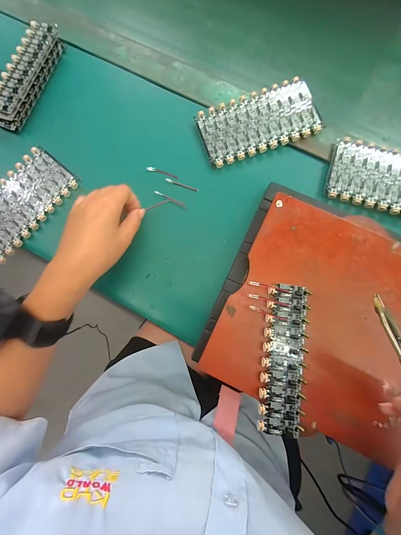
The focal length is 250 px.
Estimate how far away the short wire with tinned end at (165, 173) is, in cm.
35.8
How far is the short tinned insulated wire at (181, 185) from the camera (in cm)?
35.5
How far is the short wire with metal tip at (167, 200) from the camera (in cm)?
35.3
